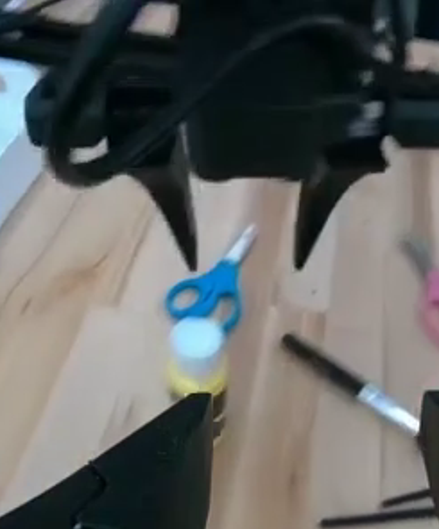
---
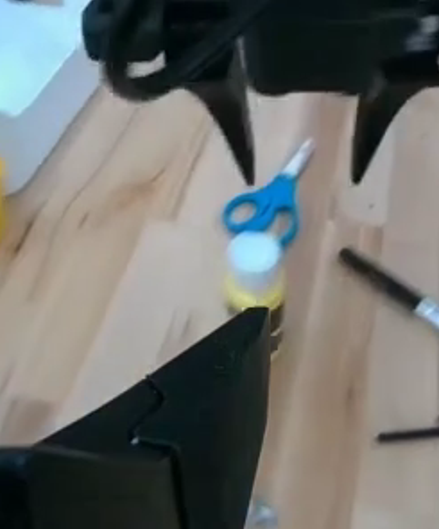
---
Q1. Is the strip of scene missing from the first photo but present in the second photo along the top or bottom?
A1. Bottom.

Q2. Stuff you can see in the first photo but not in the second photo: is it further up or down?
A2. Up.

